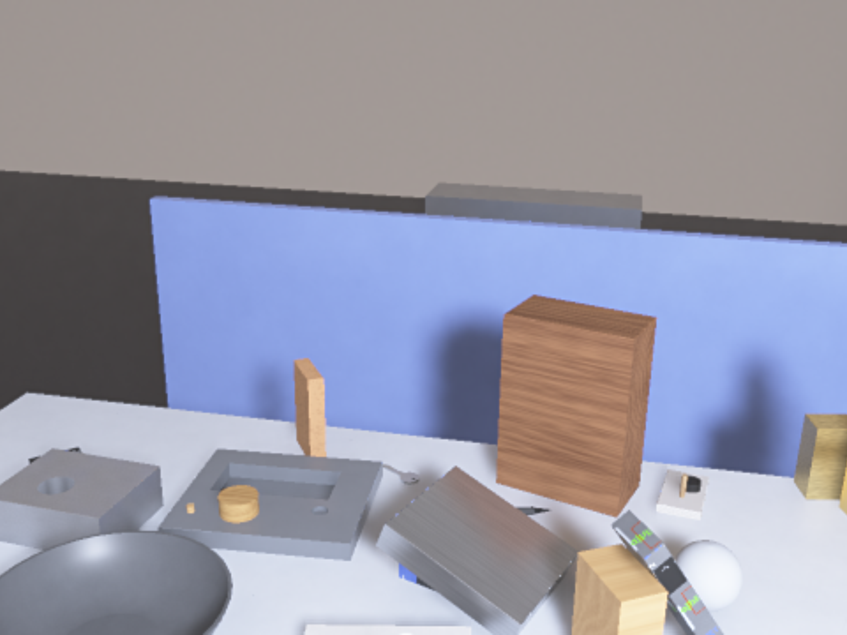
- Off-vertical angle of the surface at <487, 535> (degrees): 69
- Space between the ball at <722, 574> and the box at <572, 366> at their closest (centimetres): 11.1
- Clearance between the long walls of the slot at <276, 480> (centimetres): 5.4
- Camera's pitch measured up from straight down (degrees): 70
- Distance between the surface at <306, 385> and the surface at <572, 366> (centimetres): 27.7
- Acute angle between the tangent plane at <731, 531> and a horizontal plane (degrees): 0
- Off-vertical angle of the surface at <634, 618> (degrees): 0
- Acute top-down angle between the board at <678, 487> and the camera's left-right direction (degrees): 68
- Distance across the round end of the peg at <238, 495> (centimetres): 3.6
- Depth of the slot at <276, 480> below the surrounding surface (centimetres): 1.6
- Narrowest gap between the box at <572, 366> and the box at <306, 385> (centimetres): 18.2
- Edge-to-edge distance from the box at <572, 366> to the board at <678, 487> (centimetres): 2.3
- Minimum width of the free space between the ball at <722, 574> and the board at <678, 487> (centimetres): 10.6
